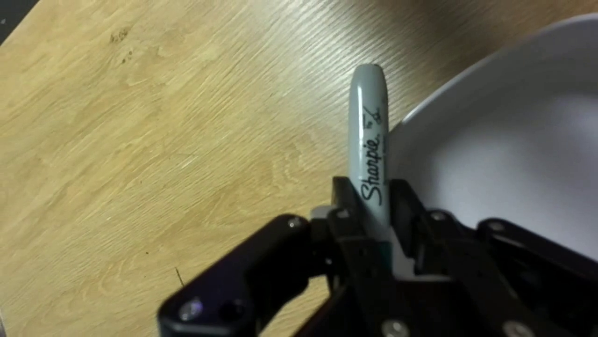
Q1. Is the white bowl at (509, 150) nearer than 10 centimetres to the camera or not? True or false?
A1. False.

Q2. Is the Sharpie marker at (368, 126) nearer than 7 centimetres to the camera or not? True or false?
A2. False.

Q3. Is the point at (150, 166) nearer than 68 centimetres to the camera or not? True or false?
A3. True.

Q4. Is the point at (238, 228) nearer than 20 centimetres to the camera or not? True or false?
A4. False.

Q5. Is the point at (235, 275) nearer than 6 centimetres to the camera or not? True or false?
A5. False.

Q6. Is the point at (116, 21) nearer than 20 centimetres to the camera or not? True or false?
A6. False.

